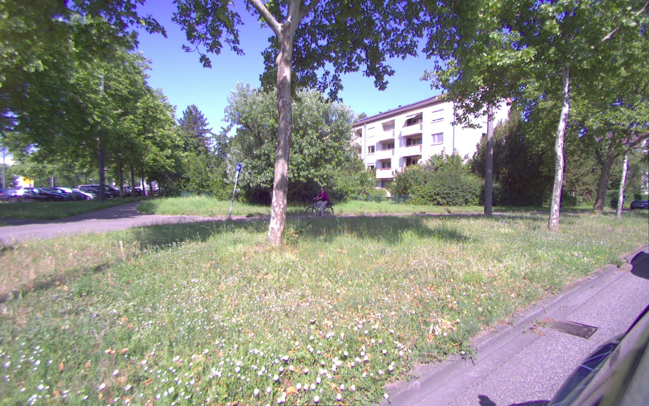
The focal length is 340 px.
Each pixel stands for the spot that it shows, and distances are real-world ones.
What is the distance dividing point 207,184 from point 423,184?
21.3 metres

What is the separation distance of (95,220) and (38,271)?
1125cm

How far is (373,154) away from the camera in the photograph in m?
53.3

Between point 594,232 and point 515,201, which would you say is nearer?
point 594,232

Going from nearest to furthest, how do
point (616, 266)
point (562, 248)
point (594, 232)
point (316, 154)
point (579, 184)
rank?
point (616, 266), point (562, 248), point (594, 232), point (316, 154), point (579, 184)

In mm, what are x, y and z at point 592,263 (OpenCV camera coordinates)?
(5407, 1226, 6660)

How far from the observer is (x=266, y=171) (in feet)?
76.0

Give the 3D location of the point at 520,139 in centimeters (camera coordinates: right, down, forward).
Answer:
(2320, -663, 3898)

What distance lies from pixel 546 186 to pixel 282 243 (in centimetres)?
3837

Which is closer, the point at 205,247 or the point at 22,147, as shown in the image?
the point at 205,247

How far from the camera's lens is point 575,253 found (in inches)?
287

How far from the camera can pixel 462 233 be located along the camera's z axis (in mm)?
10488

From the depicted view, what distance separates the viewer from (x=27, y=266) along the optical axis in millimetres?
5905

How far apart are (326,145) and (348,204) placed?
5.76 metres

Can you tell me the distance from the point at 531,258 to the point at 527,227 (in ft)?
23.9

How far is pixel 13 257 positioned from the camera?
6470mm

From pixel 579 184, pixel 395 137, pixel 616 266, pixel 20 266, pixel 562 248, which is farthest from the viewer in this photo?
pixel 395 137

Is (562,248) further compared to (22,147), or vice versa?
(22,147)

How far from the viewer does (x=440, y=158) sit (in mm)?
36794

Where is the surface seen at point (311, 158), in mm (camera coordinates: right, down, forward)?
(-598, -2790, 23833)

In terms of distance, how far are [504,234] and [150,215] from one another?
1752 cm

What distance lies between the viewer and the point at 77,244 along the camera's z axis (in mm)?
8106

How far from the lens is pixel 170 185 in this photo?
38.6 m
